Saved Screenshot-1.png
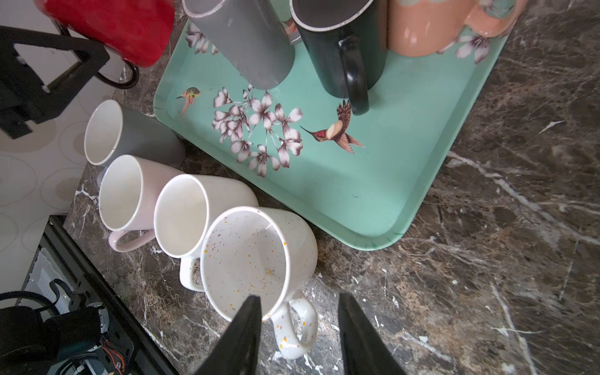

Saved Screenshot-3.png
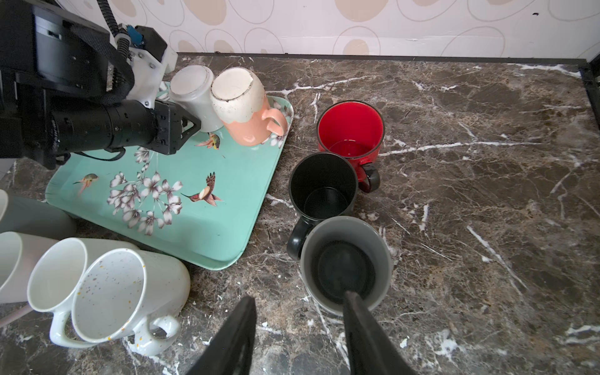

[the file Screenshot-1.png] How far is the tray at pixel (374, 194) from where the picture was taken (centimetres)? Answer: 22.8 cm
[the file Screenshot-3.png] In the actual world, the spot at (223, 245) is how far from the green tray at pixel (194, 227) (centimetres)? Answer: 6.1 cm
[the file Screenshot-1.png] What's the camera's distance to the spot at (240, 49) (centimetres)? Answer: 23.1 cm
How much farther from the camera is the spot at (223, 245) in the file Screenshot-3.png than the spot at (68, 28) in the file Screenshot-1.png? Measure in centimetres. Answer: 12.9 cm
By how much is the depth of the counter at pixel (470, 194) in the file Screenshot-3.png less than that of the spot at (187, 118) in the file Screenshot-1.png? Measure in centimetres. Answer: 5.6 cm
